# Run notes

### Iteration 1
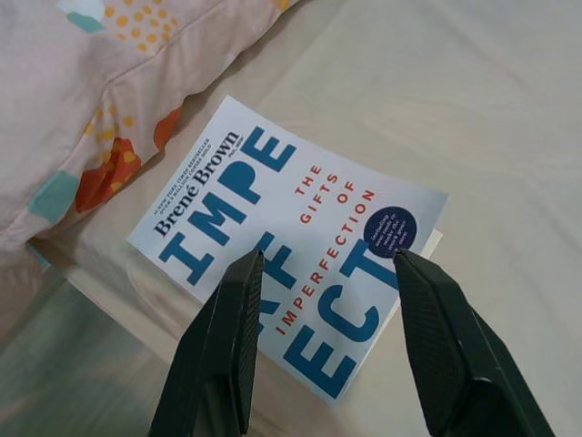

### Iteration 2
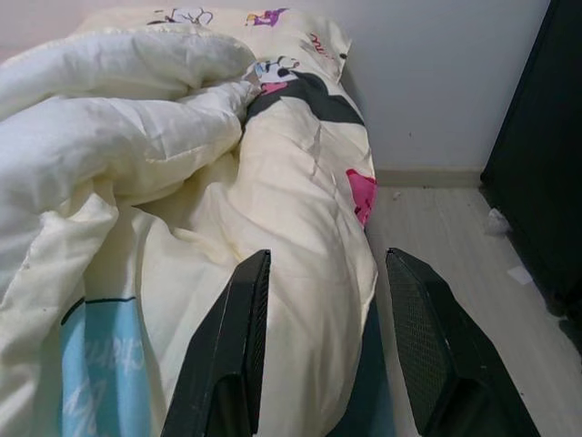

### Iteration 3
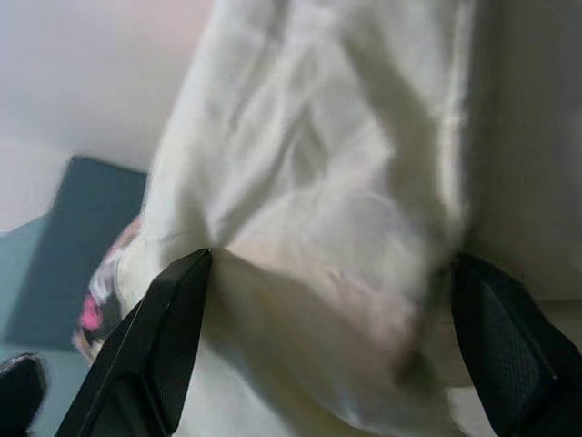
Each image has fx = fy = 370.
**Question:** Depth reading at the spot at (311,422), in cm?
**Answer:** About 9.9 cm.

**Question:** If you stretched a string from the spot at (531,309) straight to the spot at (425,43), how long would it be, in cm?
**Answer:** I get 6.5 cm.

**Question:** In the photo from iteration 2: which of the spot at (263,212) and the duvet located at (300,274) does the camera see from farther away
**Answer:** I'd go with the spot at (263,212).

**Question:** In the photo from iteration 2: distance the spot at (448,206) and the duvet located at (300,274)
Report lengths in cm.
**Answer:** The distance is about 91.9 cm.

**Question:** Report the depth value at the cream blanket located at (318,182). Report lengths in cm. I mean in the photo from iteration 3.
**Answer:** 9.3 cm, roughly.

